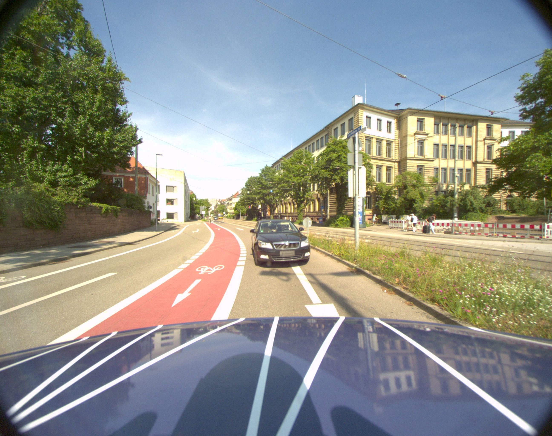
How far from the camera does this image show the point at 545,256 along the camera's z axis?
7900 mm

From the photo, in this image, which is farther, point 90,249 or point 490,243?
point 490,243

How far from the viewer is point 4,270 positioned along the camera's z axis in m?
6.52

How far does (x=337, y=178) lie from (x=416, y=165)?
19867 mm

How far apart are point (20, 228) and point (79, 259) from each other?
3150 mm

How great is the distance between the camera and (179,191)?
5091cm

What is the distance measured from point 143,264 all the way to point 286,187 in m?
30.4

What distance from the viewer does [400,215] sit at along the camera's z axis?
2807cm

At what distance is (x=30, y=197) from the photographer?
31.1ft

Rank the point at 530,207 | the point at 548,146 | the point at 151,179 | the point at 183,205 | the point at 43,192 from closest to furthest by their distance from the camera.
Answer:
the point at 43,192 → the point at 548,146 → the point at 151,179 → the point at 530,207 → the point at 183,205

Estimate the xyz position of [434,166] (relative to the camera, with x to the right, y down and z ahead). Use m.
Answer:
(27.99, -9.57, 34.37)

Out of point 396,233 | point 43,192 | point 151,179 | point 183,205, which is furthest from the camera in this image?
point 183,205

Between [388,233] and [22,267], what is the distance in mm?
23790

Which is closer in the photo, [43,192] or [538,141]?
[43,192]

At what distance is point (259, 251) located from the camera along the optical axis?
5782mm

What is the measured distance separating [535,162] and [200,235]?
3355cm

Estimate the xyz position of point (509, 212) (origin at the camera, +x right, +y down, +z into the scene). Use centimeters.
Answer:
(4103, -131, 3429)

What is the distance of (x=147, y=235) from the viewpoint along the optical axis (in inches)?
706

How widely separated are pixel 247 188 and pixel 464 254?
2412 inches

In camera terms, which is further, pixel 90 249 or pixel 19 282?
pixel 90 249

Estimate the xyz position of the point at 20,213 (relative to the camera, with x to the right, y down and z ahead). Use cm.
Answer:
(-1166, -30, 879)

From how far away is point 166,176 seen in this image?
49703 mm

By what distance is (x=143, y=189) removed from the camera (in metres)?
28.8
